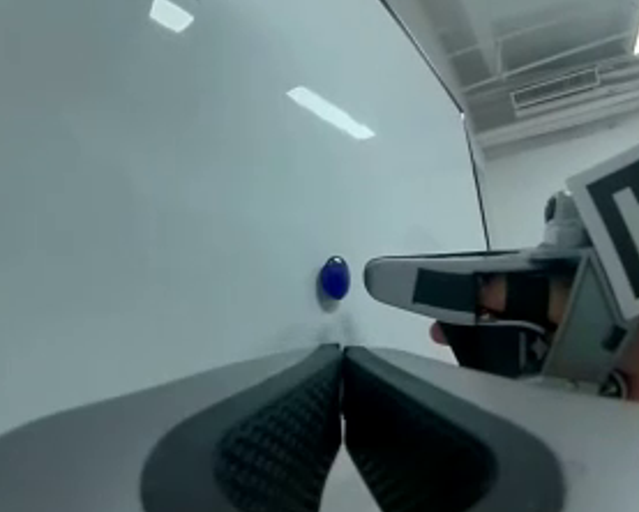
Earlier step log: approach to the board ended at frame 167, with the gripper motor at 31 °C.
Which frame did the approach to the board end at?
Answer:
The approach to the board ended at frame 167.
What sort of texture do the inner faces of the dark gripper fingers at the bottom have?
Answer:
They have a bumpy, crosshatched grid texture.
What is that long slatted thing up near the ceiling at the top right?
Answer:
An air vent
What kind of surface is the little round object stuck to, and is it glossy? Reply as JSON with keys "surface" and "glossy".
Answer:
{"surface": "whiteboard", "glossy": true}
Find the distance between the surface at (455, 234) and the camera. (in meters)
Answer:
0.562
